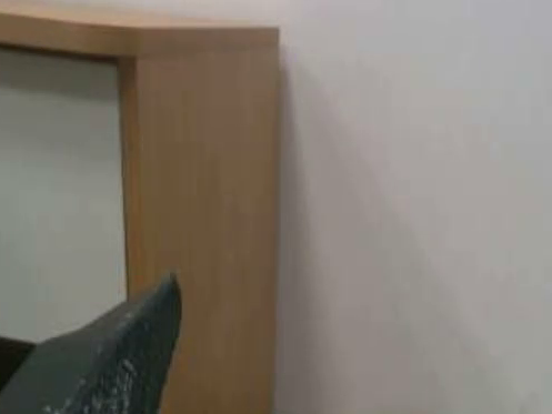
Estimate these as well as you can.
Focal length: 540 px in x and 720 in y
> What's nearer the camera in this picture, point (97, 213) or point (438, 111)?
point (97, 213)
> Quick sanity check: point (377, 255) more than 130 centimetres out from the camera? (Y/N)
N
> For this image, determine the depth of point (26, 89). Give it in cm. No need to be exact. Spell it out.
thirty-seven centimetres
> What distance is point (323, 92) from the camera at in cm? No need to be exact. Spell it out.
sixty-five centimetres
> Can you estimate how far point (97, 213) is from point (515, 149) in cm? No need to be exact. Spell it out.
forty-seven centimetres
